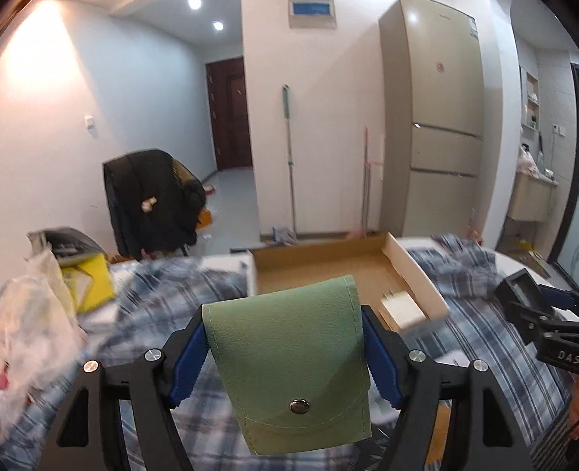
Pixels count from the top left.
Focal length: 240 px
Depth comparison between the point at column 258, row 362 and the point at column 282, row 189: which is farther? Between the point at column 258, row 362 and the point at column 282, row 189, the object deeper in the scene is the point at column 282, row 189.
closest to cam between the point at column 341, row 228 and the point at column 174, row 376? Of the point at column 174, row 376 and the point at column 341, row 228, the one nearer the lens is the point at column 174, row 376.
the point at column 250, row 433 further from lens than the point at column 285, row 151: no
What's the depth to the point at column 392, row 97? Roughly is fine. Looking through the camera, the point at column 392, row 97 is about 1200 mm away.
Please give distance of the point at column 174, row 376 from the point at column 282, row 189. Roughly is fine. The real-world distance between the point at column 174, row 376 and the point at column 282, row 189 is approximately 1681 mm.
